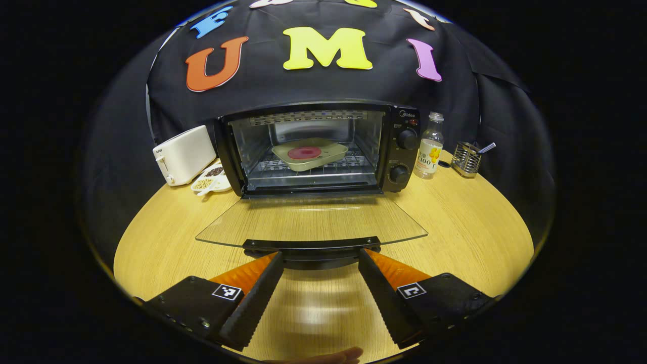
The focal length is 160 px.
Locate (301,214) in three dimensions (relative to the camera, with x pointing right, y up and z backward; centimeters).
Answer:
(-3.4, -5.5, -27.3)

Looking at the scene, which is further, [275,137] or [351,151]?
[275,137]

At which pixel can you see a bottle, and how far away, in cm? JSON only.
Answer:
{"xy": [428, 152], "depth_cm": 30.4}

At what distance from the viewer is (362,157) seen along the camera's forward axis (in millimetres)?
339

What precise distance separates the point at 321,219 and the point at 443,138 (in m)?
0.341

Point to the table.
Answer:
(470, 227)

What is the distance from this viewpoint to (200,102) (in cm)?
42.5

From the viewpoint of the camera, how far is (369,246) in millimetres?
146

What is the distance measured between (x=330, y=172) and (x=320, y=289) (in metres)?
0.228

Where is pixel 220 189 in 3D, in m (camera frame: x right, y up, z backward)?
(-0.234, -0.009, -0.325)

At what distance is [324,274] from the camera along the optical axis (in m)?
0.176

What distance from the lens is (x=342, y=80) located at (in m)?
0.453

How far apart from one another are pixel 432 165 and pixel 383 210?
0.192 meters

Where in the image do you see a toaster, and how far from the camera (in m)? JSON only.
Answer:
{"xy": [184, 154], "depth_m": 0.335}

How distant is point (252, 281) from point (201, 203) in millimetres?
317

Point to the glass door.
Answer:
(311,221)

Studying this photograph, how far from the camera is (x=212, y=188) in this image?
0.324m

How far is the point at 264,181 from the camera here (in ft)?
0.967

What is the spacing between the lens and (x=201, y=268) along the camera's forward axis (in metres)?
0.162

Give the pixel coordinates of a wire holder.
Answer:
[466, 158]

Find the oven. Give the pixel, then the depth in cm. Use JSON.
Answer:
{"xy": [316, 146], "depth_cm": 36.4}

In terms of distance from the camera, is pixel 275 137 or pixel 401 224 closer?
pixel 401 224
